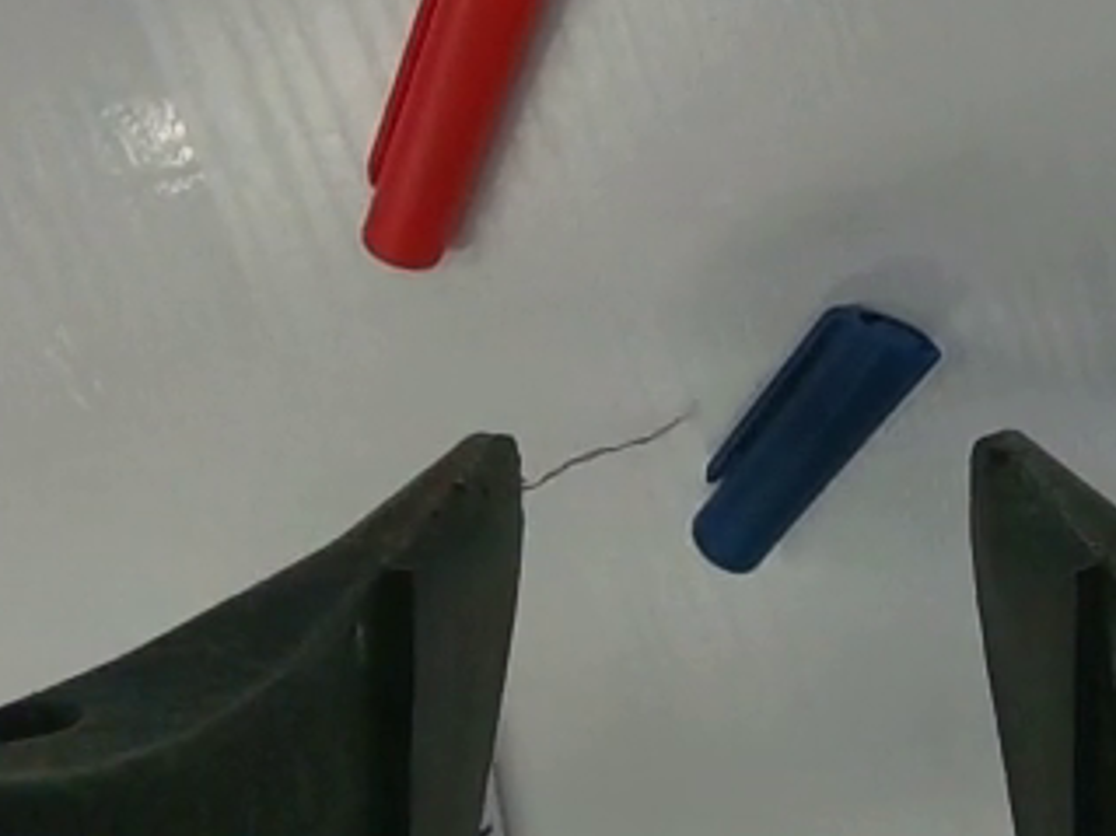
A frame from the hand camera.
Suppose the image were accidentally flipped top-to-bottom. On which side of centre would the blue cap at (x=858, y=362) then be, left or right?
right
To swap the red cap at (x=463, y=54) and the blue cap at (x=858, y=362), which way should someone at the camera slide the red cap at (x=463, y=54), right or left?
right
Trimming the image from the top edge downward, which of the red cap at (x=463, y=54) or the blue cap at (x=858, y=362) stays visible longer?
the blue cap
